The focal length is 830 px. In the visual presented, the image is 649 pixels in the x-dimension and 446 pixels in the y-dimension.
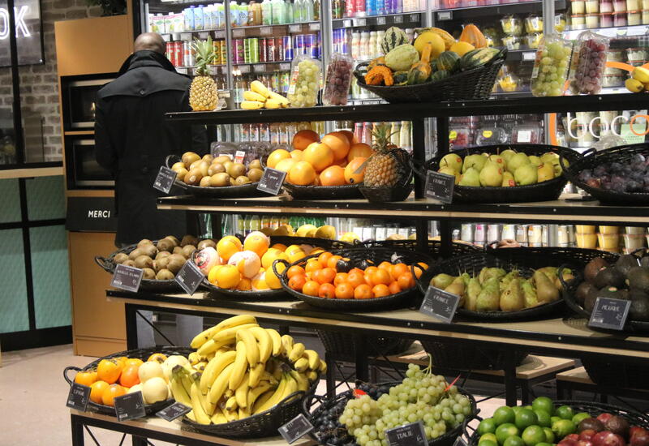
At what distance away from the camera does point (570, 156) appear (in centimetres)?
309

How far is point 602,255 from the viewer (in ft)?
10.8

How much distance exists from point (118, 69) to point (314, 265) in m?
3.29

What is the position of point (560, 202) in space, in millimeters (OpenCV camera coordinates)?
(824, -72, 2885)

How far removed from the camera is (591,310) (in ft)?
8.61

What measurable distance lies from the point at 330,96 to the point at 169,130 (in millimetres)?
1811

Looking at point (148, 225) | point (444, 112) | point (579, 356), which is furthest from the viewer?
point (148, 225)

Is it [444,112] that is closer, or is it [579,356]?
[579,356]

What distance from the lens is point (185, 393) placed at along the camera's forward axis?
315 cm

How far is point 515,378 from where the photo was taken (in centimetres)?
302

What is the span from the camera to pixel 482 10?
5.79 m

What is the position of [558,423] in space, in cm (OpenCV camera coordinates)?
(74, 63, 261)

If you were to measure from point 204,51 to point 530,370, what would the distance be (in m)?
2.01

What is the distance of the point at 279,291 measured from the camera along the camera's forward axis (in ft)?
10.9

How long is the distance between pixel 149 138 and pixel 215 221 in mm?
1045

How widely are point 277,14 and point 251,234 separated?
3.20m

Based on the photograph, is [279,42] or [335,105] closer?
[335,105]

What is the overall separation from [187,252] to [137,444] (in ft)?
2.87

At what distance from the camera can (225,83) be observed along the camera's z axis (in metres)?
6.64

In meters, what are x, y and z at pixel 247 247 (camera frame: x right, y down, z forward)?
(-0.34, 0.11, 3.62)

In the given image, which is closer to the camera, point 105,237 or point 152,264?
point 152,264

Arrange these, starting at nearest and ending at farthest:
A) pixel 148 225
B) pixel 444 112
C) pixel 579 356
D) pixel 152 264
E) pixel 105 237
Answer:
pixel 579 356 → pixel 444 112 → pixel 152 264 → pixel 148 225 → pixel 105 237

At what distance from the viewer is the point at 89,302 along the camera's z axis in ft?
20.3
